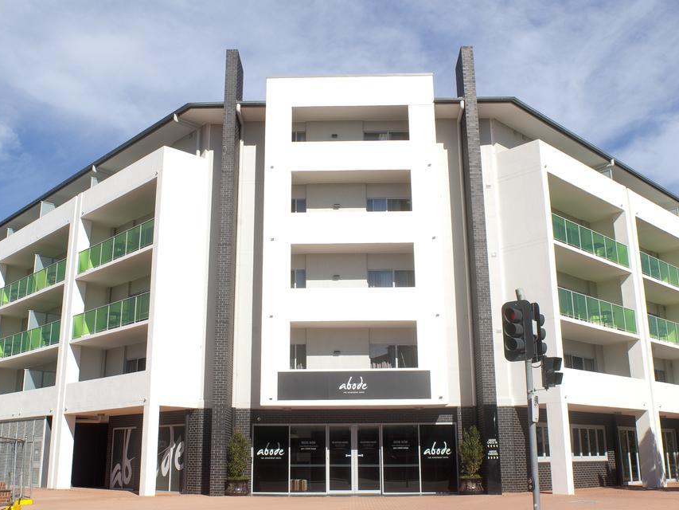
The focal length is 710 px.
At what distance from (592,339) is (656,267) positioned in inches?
233

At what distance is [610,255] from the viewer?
2982 centimetres

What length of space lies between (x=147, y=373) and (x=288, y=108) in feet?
37.7

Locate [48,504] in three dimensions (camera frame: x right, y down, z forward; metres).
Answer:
(-8.25, 7.08, 20.05)

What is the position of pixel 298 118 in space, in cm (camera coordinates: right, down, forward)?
(-171, -563, 2916)

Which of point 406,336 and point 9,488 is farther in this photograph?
point 406,336

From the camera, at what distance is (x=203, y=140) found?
29581mm

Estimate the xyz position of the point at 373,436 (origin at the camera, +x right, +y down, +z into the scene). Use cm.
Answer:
(125, 664, 2596)

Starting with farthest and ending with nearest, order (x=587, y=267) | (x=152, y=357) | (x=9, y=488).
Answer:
(x=587, y=267) → (x=152, y=357) → (x=9, y=488)

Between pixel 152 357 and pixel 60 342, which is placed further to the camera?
pixel 60 342

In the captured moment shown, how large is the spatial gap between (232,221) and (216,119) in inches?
188

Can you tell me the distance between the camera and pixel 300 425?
85.2ft

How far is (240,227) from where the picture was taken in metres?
28.1

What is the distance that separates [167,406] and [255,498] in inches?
179

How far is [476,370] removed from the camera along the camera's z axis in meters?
26.0

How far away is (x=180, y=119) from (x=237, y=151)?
2714mm

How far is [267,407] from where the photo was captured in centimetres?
2553

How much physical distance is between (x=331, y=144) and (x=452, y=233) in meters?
5.93

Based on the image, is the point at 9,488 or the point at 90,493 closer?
the point at 9,488

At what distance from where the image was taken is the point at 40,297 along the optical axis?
110 feet

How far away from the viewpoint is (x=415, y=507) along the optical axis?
19.9 meters

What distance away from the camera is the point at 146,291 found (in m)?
29.9

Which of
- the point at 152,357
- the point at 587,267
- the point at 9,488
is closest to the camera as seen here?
the point at 9,488
